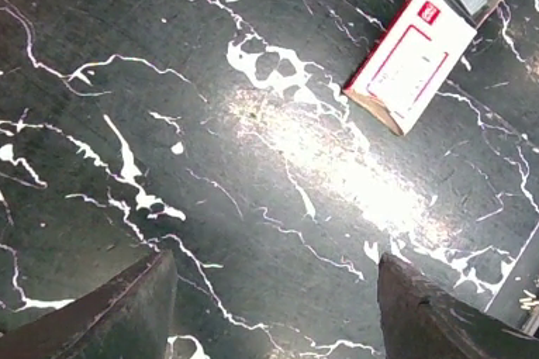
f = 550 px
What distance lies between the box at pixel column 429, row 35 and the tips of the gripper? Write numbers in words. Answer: nineteen centimetres
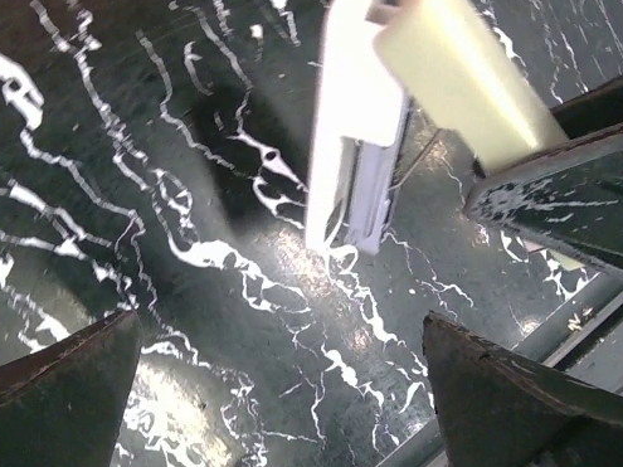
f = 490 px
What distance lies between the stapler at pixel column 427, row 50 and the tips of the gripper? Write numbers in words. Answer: nine centimetres
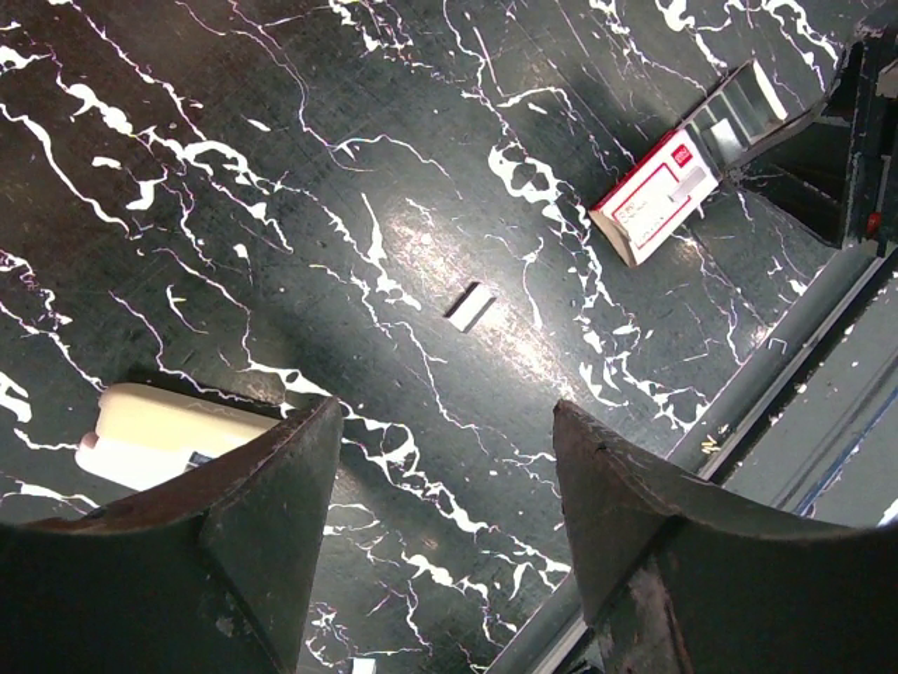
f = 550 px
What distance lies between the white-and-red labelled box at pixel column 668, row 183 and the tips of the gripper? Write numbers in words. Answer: twenty-two centimetres
